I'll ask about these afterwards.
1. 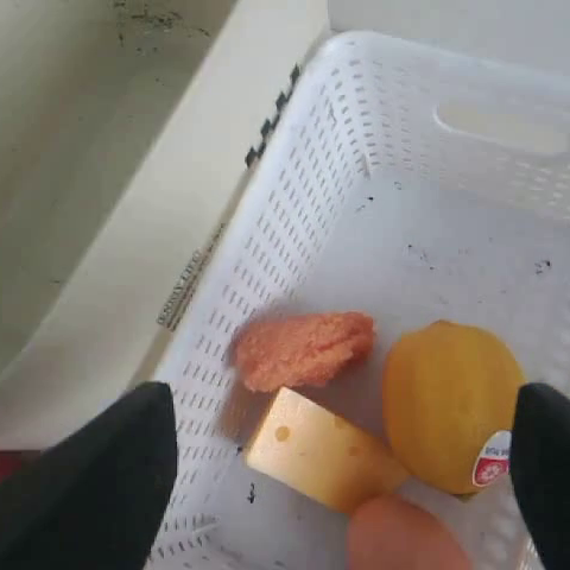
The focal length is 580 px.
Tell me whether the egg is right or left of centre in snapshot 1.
right
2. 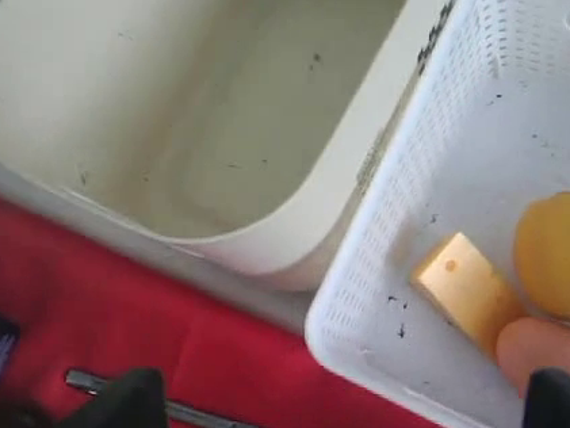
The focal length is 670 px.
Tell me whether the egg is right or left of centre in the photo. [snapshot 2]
right
